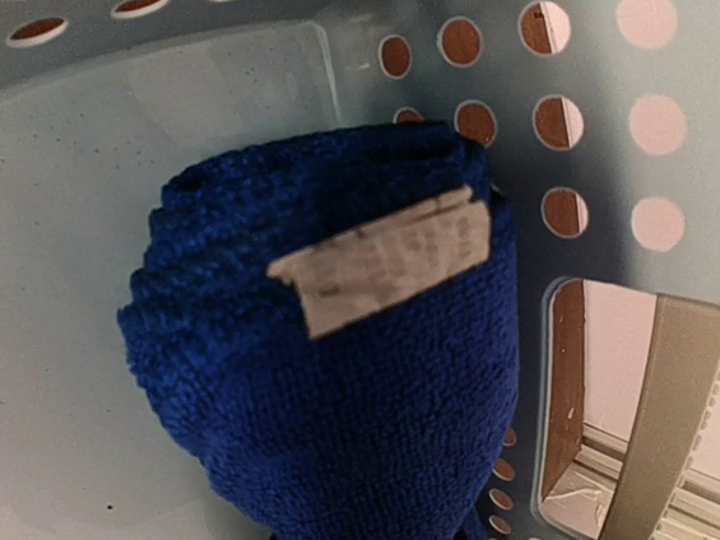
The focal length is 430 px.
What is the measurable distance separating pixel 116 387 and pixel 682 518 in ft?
1.233

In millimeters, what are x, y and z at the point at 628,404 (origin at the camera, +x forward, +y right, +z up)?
(263, 197, -97)

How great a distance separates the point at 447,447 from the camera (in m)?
0.061

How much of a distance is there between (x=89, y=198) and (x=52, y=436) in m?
0.049

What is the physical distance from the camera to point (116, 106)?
0.066 meters

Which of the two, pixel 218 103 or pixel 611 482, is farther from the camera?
pixel 611 482

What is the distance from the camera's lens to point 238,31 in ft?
0.251

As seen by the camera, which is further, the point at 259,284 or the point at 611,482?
the point at 611,482

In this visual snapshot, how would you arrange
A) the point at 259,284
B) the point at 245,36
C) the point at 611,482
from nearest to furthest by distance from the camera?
1. the point at 259,284
2. the point at 245,36
3. the point at 611,482

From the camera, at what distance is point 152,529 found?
0.085 m

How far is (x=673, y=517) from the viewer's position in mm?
235

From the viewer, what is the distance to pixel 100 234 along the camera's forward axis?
7.0 centimetres

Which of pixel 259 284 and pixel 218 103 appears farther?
pixel 218 103

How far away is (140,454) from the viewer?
0.082 metres

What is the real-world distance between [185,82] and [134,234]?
1.21 inches

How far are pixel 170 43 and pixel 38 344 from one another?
0.062 metres

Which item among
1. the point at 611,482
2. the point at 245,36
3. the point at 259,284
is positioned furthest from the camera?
the point at 611,482

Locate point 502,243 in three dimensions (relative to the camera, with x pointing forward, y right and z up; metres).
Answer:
(0.065, 0.022, 0.004)

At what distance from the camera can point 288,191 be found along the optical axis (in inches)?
2.31

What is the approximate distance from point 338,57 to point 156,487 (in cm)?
10.8

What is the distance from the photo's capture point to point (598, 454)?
0.297 m

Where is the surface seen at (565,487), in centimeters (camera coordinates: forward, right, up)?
(30.6, 17.4, -18.3)

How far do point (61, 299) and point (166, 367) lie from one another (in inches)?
1.27
